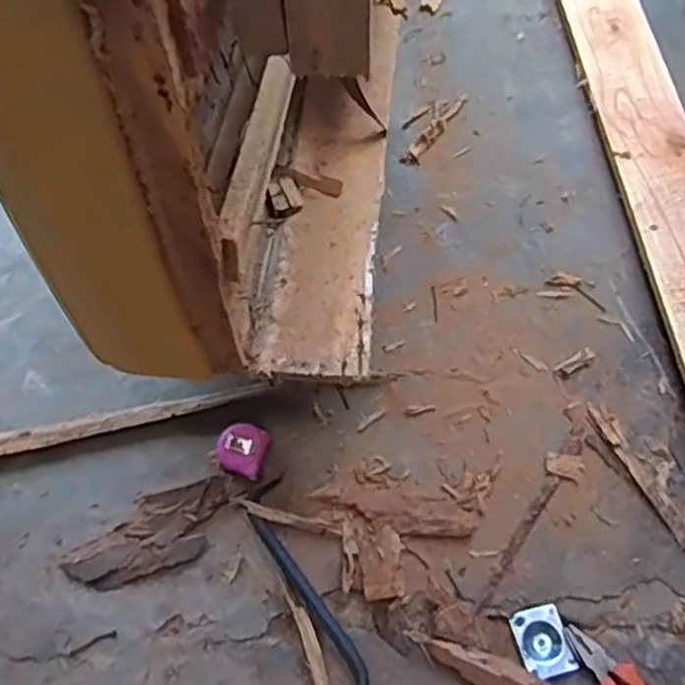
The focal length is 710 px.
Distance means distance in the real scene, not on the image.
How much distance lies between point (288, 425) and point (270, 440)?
1.23 inches

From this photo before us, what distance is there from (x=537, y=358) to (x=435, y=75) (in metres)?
0.483

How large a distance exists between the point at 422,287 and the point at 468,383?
5.69 inches

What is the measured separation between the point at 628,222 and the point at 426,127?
1.054ft

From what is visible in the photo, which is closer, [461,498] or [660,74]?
[461,498]

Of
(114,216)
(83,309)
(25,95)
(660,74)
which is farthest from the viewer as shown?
(660,74)

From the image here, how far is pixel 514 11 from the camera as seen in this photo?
116.7 centimetres

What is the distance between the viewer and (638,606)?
0.780m

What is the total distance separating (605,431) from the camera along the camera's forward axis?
861mm

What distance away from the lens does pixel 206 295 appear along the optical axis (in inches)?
24.59

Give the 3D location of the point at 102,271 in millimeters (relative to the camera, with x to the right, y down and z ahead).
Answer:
(-202, -60, 605)

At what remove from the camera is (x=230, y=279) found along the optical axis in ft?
2.065

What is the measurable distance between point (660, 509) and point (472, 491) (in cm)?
21.8

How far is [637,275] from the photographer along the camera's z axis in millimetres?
948

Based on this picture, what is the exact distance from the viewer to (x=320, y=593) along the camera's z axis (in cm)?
78.7

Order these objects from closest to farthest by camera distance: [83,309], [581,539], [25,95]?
[25,95] < [83,309] < [581,539]

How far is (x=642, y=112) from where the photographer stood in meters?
1.017

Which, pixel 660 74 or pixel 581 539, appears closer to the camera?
pixel 581 539

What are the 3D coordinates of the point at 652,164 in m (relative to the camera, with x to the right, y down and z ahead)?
(0.431, -0.247, 0.973)

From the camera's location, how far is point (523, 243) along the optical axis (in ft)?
3.183

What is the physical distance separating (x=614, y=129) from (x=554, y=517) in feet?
1.842

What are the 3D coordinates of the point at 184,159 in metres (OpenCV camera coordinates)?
(-0.111, -0.129, 0.502)

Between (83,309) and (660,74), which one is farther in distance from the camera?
(660,74)
